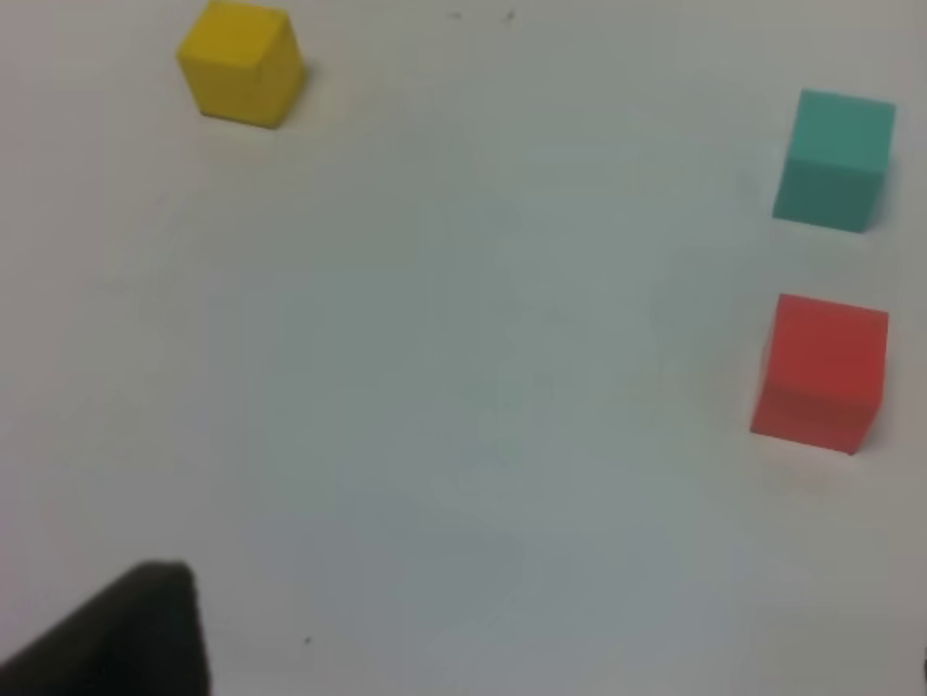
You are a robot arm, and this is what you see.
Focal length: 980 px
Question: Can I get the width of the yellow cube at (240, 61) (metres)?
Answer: 0.062 m.

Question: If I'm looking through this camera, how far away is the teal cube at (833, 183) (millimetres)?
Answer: 413 mm.

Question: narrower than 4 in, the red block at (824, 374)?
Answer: Yep.

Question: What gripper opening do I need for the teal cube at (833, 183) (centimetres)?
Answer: 3.9 cm.

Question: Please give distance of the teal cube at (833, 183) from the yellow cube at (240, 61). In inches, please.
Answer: 10.5 in.

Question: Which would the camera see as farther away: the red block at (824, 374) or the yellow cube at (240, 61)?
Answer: The yellow cube.

